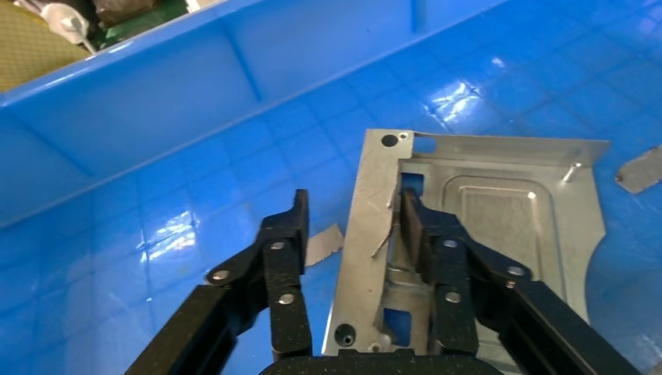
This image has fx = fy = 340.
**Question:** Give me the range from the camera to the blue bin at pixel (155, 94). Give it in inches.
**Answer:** Roughly 9.9 inches.

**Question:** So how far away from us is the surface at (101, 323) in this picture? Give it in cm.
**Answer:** Roughly 22.0 centimetres.

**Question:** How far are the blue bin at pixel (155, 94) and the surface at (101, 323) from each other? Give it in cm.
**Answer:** Roughly 16.3 centimetres.

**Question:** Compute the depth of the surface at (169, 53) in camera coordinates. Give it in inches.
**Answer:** Roughly 9.2 inches.

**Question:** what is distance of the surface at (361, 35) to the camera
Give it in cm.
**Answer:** Roughly 28.4 centimetres.

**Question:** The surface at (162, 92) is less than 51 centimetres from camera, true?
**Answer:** Yes.

